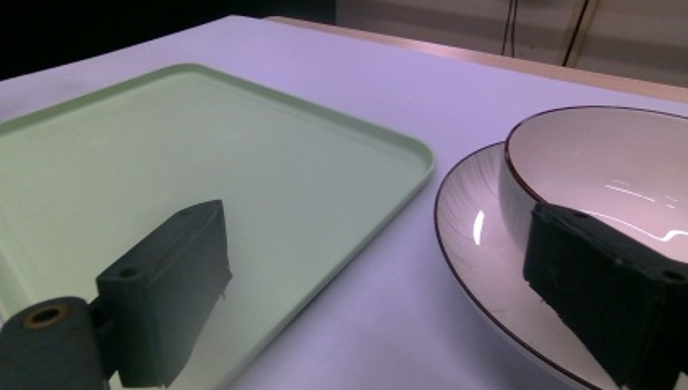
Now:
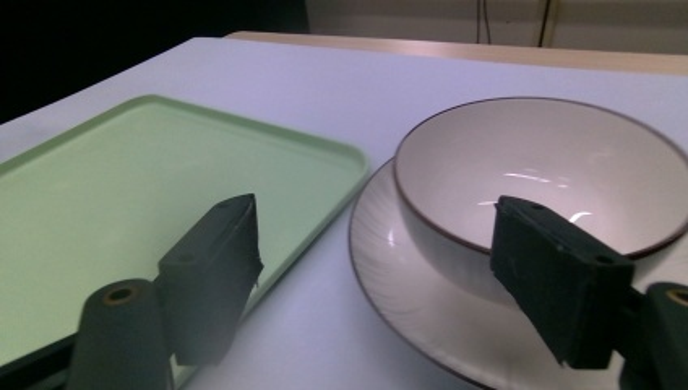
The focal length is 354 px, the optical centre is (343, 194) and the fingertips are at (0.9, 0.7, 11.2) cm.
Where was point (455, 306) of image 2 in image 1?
[540, 311]
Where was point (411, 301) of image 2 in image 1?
[496, 301]
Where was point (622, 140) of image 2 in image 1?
out of view
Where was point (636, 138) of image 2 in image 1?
out of view
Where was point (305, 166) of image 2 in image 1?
[364, 155]
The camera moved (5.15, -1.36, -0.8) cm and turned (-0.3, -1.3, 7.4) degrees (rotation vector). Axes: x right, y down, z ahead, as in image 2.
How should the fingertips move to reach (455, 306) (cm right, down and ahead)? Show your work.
In image 1: (540, 311)
Lens distortion: small
Without the rotation = (540, 311) rotated by (0.3, 1.3, -7.4) degrees = (564, 283)
Parallax in x = 564 - 455 = 109 px
Pixels from centre = 564 - 343 = 221 px
Depth = (focal length · move right - pixels from centre · move ahead) / parallax = (354 · 5.15 - 221 · (-0.8)) / 109 = (1823.1 - (-176.8)) / 109 = 1999.9 / 109 = 18.3 cm
Right of the camera = (x - centre x) · depth / focal length = (455 - 343) · 18.3 / 354 = 5.8 cm
Down from the camera = (y - centre y) · depth / focal length = (306 - 194) · 18.3 / 354 = 5.8 cm
Offset = (right, down, depth) - fingertips = (5.8, 5.8, 18.3) - (0.9, 0.7, 11.2) = (4.9, 5.1, 7.1) cm
Between the fingers? no
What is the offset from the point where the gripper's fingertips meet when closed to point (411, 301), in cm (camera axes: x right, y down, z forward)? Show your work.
In image 1: (496, 301)
Lens distortion: small
Without the rotation = (496, 301) rotated by (0.3, 1.3, -7.4) degrees = (518, 279)
Parallax in x = 518 - 411 = 107 px
Pixels from centre = 518 - 343 = 175 px
Depth = (focal length · move right - pixels from centre · move ahead) / parallax = (354 · 5.15 - 175 · (-0.8)) / 107 = (1823.1 - (-140)) / 107 = 1963.1 / 107 = 18.3 cm
Right of the camera = (x - centre x) · depth / focal length = (411 - 343) · 18.3 / 354 = 3.5 cm
Down from the camera = (y - centre y) · depth / focal length = (301 - 194) · 18.3 / 354 = 5.5 cm
Offset = (right, down, depth) - fingertips = (3.5, 5.5, 18.3) - (0.9, 0.7, 11.2) = (2.6, 4.8, 7.1) cm
Between the fingers? no
